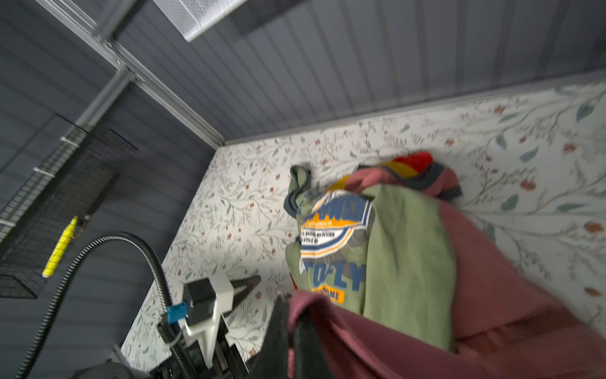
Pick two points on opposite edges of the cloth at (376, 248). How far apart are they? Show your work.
True span ≈ 19.0 cm
Edge pixels: (302, 218), (454, 280)
Span in pixels = √((454 − 302)² + (280 − 218)²) = 164 px
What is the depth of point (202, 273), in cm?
60.1
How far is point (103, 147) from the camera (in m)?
0.625
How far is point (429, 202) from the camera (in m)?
0.227
